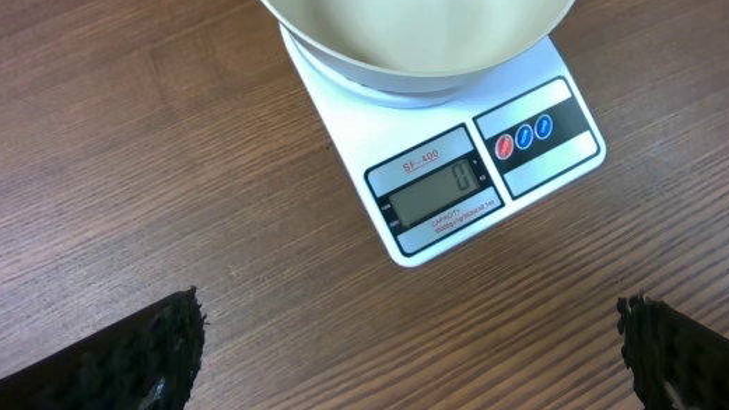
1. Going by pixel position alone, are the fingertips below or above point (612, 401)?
above
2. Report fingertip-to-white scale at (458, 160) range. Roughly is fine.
178 millimeters
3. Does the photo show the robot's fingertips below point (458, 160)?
yes
